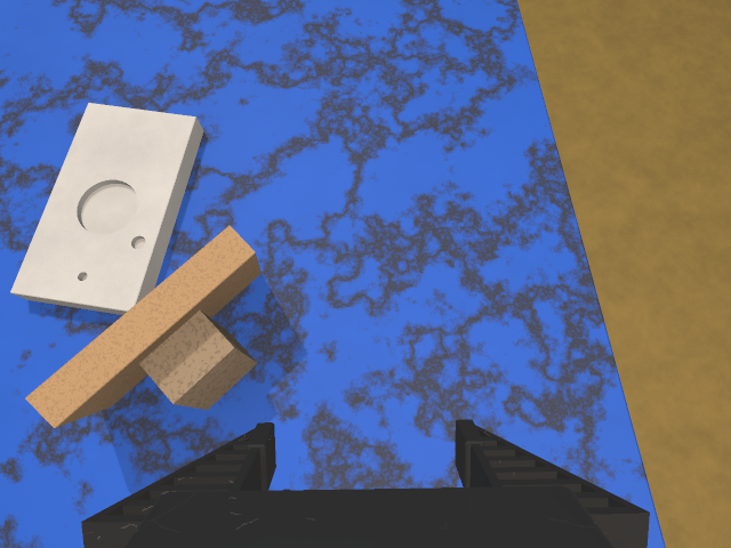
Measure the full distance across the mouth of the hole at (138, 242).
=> 1.0cm
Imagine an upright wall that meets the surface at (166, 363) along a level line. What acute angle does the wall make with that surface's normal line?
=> 0°
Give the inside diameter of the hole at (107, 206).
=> 4.3cm
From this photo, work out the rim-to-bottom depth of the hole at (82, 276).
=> 0.6cm
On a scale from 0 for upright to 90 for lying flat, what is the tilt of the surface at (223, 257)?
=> 75°
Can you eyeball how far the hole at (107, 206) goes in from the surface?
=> 0.5cm
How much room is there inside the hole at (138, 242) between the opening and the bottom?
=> 0.5cm
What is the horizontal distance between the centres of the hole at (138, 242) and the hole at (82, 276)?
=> 4.2cm
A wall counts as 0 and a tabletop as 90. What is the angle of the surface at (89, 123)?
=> 90°
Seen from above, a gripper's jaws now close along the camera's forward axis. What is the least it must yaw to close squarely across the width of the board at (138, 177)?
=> 81°
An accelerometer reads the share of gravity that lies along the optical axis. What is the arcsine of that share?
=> 71°
